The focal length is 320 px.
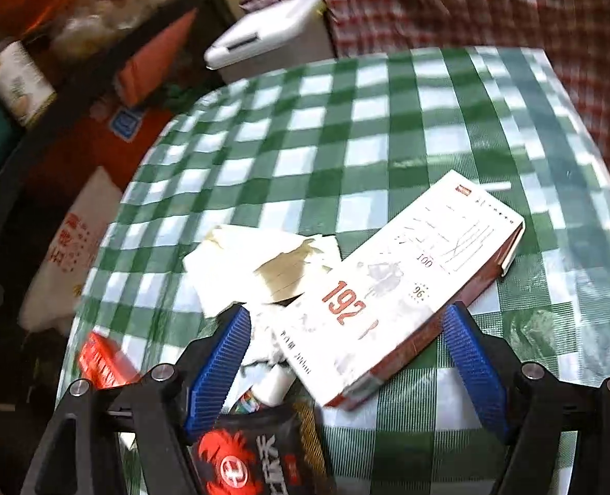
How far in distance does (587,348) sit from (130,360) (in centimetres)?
29.7

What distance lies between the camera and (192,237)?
253 mm

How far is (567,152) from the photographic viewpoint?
0.513ft

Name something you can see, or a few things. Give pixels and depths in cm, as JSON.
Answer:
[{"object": "green checked tablecloth", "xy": [347, 134], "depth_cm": 24.8}, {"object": "black snack packet", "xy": [264, 465], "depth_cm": 12.9}]

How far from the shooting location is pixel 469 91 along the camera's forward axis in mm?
222

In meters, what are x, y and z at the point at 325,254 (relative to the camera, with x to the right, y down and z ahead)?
(0.012, 0.004, 0.181)

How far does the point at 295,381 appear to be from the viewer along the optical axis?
6.25 inches

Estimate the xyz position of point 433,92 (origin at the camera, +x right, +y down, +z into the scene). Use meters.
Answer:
(0.109, -0.135, 0.237)

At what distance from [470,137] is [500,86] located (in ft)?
0.257

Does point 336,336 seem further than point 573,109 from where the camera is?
No

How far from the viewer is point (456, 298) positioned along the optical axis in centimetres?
12.1

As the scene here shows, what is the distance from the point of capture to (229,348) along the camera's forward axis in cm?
9.9

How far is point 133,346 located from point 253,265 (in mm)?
148

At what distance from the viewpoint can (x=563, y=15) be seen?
10.06 inches

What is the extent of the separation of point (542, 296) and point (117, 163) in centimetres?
57.0

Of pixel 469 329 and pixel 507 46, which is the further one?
pixel 507 46

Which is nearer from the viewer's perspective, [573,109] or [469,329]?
[469,329]

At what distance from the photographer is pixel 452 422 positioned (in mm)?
119
